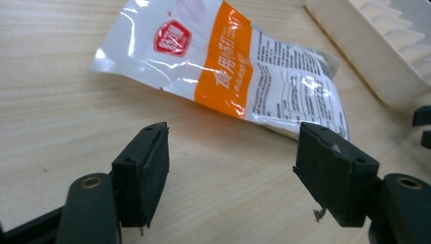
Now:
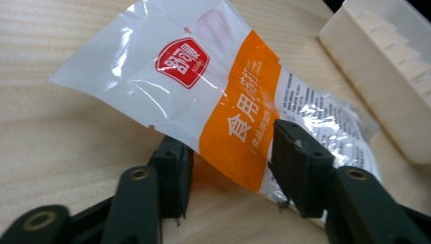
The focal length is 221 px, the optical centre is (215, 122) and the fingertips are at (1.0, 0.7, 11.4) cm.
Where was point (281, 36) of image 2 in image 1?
[267, 5]
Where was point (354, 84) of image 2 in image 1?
[337, 44]
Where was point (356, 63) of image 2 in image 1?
[336, 24]
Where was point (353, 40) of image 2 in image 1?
[333, 3]
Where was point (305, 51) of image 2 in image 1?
[291, 17]
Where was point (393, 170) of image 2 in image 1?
[367, 110]
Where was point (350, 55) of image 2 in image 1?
[331, 18]
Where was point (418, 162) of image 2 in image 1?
[392, 104]
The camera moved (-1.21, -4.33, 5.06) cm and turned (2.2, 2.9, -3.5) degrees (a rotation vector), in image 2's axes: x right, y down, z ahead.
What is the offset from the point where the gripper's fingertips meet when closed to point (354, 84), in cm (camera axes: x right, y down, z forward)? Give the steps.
In image 1: (337, 44)
Lens distortion: small
Without the rotation = (337, 44) rotated by (-2.2, -2.9, 3.5) degrees = (326, 62)
Parallax in x = 326 − 354 = -28 px
Pixels from centre = 326 − 215 = 111 px
Depth = (focal length × move right − pixels from centre × move ahead) / parallax = (221 × (-1.21) − 111 × 5.06) / (-28) = (-267.41 − 561.66) / (-28) = -829.07 / (-28) = 29.6 cm
Right of the camera = (x − centre x) × depth / focal length = (354 − 215) × 29.6 / 221 = 18.6 cm
Down from the camera = (y − centre y) × depth / focal length = (84 − 122) × 29.6 / 221 = -5.1 cm
From the fingertips = (right, down, depth) − fingertips = (18.6, -5.1, 29.6) − (1.0, 0.7, 11.4) = (17.6, -5.8, 18.2) cm
Would closing now pinch that exact spot? no
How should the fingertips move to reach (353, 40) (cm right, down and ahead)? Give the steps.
In image 1: (333, 3)
Lens distortion: small
Without the rotation = (333, 3) rotated by (-2.2, -2.9, 3.5) degrees = (323, 23)
Parallax in x = 323 − 353 = -30 px
Pixels from centre = 323 − 215 = 108 px
Depth = (focal length × move right − pixels from centre × move ahead) / parallax = (221 × (-1.21) − 108 × 5.06) / (-30) = (-267.41 − 546.48) / (-30) = -813.89 / (-30) = 27.1 cm
Right of the camera ≈ 17.0 cm
Down from the camera ≈ -10.2 cm
From the fingertips = (right, down, depth) − fingertips = (17.0, -10.2, 27.1) − (1.0, 0.7, 11.4) = (16.0, -10.9, 15.7) cm
Would closing now pinch that exact spot? no
